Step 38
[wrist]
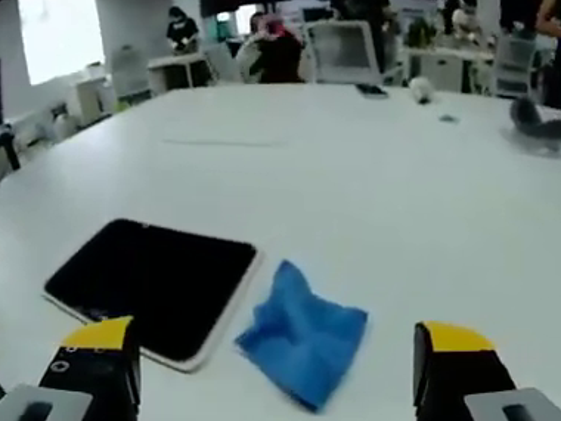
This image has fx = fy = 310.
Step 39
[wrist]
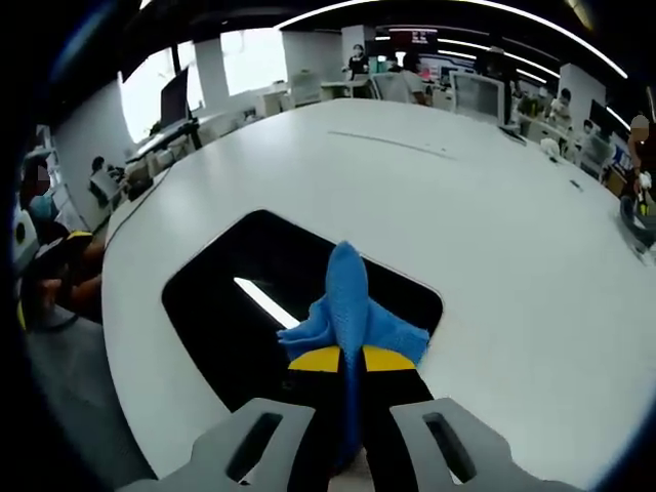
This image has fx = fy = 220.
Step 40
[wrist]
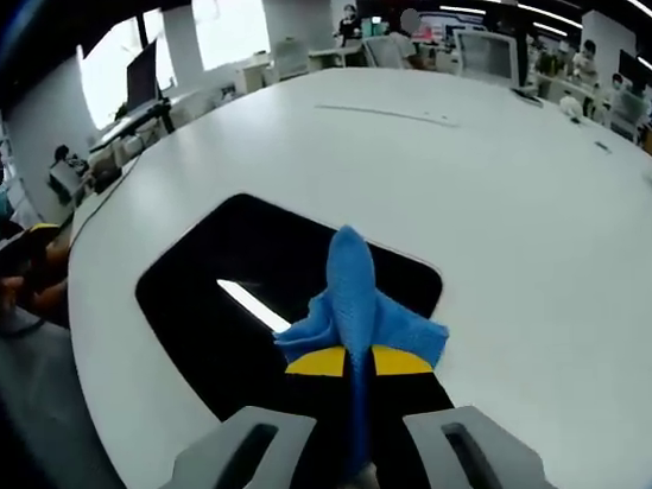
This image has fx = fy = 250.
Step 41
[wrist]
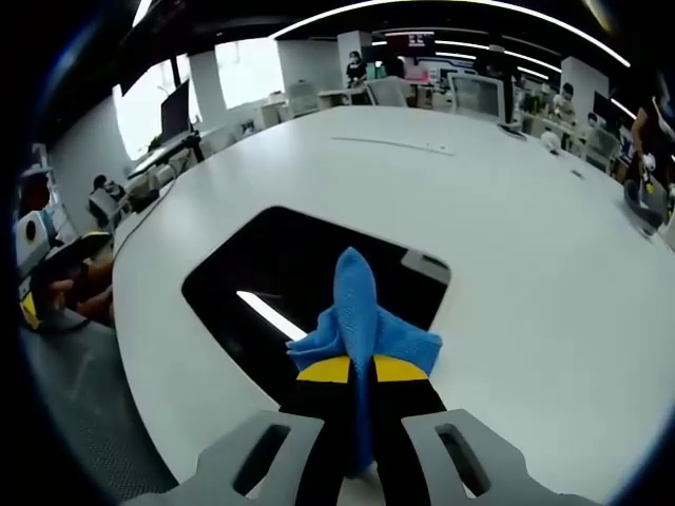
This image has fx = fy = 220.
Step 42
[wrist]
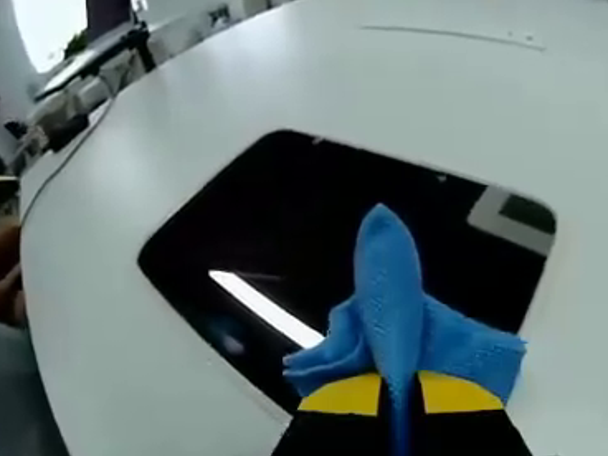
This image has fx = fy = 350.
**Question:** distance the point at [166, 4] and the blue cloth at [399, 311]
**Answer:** 521.5 centimeters

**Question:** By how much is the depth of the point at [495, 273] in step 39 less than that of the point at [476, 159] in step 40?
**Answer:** 9.4 centimeters

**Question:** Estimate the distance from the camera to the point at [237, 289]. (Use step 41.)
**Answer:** 17.9 centimeters

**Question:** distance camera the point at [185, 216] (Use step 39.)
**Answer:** 27.0 centimeters

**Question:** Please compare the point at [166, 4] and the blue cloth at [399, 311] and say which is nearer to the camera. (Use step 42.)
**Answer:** The blue cloth at [399, 311]

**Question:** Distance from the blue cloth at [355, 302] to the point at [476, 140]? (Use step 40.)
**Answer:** 32.1 centimeters

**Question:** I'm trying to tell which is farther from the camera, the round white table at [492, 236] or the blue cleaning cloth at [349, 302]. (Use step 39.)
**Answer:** The round white table

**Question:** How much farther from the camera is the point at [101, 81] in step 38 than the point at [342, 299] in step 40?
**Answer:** 331.0 centimeters

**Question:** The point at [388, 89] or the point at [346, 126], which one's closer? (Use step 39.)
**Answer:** The point at [346, 126]

